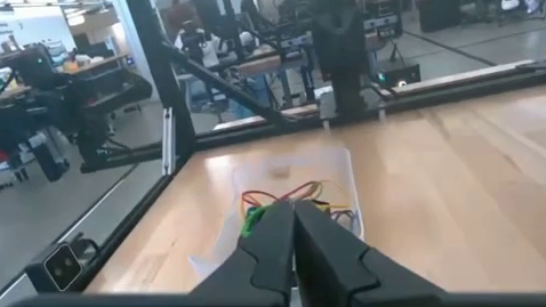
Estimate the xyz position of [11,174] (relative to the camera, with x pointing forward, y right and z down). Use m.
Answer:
(3.668, -2.655, 0.208)

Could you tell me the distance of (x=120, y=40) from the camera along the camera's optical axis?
4.444 metres

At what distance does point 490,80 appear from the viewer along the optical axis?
2.379 feet

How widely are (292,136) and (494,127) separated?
0.347 metres

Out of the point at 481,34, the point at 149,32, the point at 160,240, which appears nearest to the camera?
the point at 160,240

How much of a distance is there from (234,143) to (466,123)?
43.9 cm

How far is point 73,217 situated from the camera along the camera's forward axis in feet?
8.286

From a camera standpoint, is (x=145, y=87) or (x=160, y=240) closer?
(x=160, y=240)

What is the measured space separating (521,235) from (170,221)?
420mm

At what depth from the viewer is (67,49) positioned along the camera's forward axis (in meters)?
4.264

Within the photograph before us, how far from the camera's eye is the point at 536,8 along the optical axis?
4036 millimetres

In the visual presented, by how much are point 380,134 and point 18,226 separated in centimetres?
287.7

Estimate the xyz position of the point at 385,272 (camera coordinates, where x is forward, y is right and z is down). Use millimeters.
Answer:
(65, 20, 21)

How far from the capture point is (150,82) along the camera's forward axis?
95.2 cm

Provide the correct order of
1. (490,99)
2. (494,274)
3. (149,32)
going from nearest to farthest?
(494,274), (490,99), (149,32)

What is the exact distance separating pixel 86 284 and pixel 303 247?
17.27 inches

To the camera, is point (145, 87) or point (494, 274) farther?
point (145, 87)

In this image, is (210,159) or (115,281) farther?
(210,159)

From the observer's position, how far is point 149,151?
0.851 metres

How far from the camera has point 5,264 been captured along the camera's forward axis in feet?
6.937

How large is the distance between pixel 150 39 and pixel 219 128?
0.786ft

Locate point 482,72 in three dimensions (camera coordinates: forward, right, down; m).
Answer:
(0.780, 0.431, -0.167)

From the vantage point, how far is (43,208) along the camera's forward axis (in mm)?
2846
